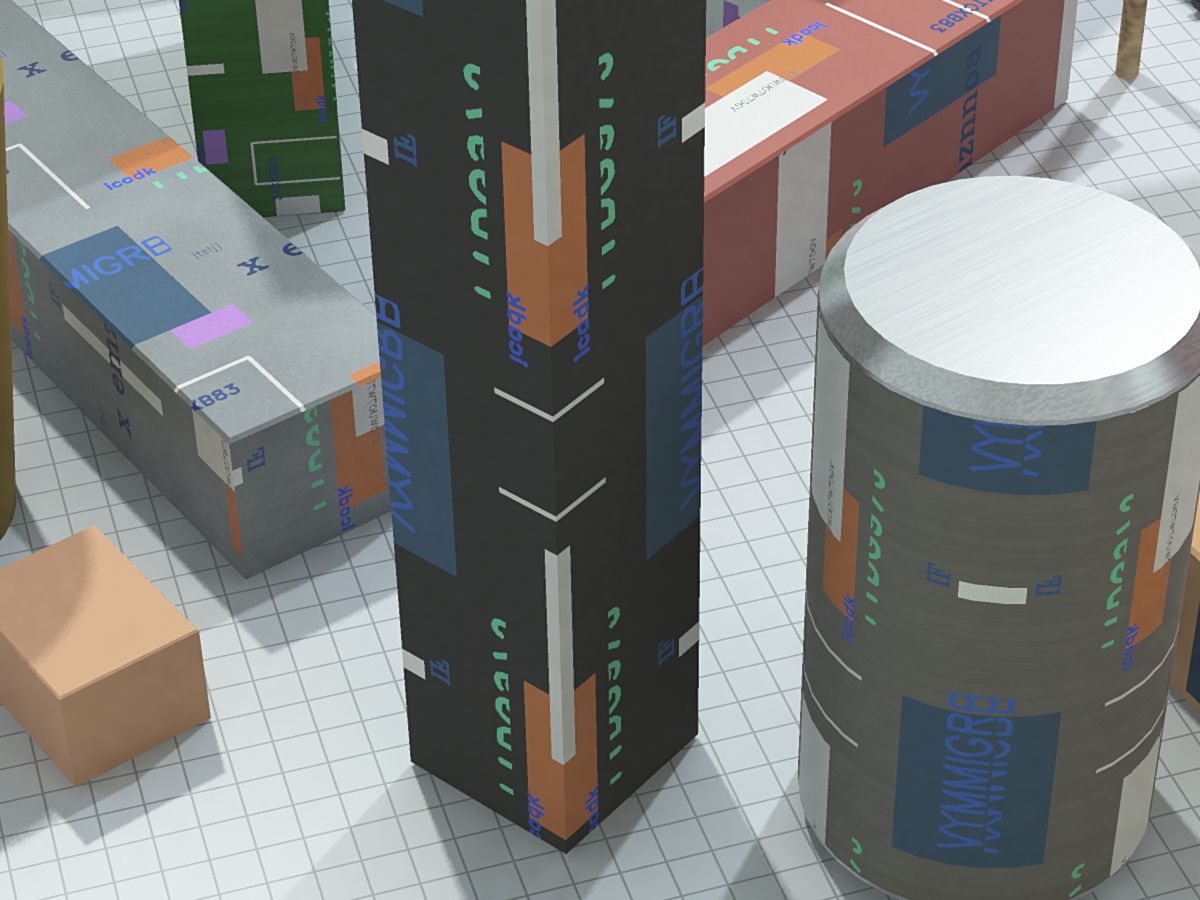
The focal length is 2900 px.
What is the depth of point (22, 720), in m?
0.565
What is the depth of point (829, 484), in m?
0.485
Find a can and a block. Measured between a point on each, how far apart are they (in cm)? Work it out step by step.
Can: pixel (996, 536), depth: about 46.4 cm
Block: pixel (95, 657), depth: about 54.7 cm
Difference across the image: about 16.1 cm
Depth difference = 54.7 - 46.4 = 8.3 cm
Straight-line distance = sqrt(difference across the image^2 + depth difference^2) = sqrt(16.1^2 + 8.3^2) = 18.1 cm
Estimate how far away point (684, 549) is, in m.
0.527
